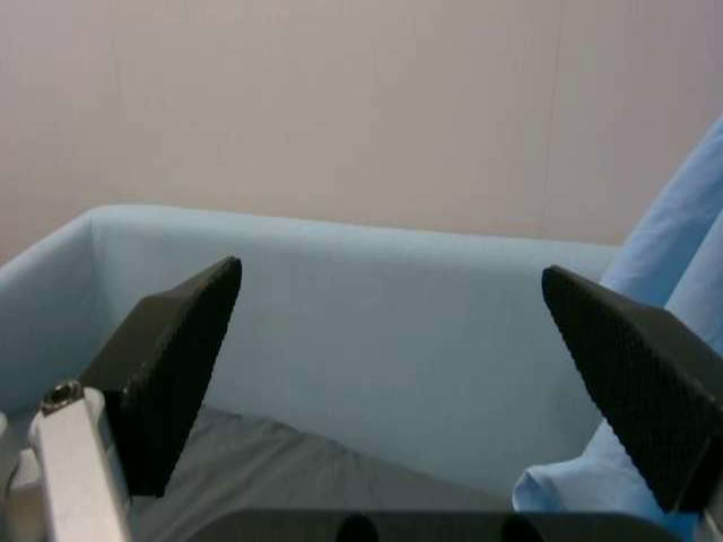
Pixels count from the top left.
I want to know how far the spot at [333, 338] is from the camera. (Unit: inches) I'd estimate 17.9 in.
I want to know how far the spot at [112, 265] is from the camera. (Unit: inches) I'd estimate 22.8 in.
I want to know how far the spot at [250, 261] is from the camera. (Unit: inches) I'd estimate 19.0 in.
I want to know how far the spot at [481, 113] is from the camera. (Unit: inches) I'd estimate 18.9 in.
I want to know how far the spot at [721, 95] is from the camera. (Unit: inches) I'd estimate 15.6 in.
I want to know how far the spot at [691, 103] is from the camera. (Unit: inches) I'd estimate 16.0 in.
